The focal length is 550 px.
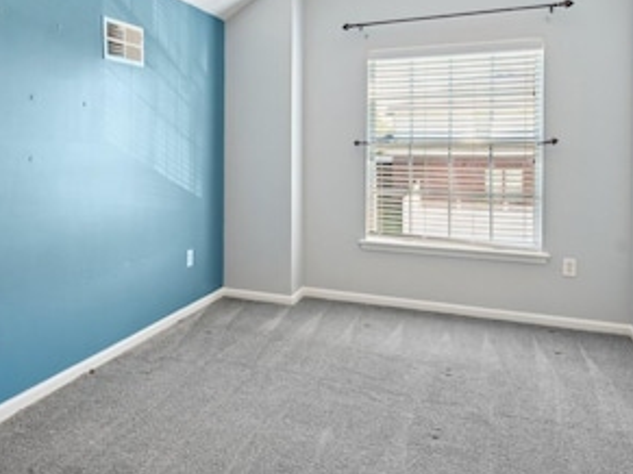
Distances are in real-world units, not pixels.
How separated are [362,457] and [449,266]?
7.00ft

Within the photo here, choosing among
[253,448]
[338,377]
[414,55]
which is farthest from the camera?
[414,55]

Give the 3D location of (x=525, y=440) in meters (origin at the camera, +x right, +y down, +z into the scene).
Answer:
(0.83, 0.82, 2.64)

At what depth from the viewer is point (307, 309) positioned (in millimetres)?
4228

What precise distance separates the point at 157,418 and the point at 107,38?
2.02 meters

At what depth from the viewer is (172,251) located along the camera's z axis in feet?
12.2

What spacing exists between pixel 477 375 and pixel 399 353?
440 mm

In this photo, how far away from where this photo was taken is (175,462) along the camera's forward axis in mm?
2220

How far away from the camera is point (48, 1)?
240 cm

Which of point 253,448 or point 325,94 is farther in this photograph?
point 325,94

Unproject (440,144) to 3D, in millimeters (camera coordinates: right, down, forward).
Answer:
(863, -709, 4172)

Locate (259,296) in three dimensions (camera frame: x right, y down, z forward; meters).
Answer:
(-0.49, 0.44, 4.37)

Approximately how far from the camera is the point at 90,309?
9.62 feet

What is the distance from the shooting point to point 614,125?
12.7ft

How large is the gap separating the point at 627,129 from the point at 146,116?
3.10 meters

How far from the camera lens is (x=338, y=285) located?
14.8ft

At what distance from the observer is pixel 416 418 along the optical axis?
275cm

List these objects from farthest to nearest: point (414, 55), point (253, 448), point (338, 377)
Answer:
point (414, 55)
point (338, 377)
point (253, 448)

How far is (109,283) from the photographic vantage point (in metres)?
3.07

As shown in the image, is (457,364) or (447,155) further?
(447,155)

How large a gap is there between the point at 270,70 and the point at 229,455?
2.79 m

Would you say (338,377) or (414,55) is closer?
(338,377)

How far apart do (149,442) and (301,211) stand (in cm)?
242
